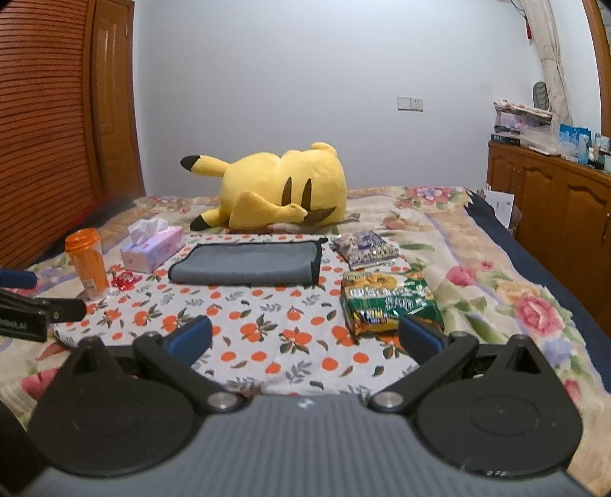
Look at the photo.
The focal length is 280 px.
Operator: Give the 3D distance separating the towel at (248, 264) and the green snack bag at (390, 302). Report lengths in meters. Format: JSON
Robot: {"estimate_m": 0.307}
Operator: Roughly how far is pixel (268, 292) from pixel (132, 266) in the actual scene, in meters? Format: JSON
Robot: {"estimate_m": 0.351}
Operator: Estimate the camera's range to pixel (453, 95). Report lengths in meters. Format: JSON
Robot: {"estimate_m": 1.502}
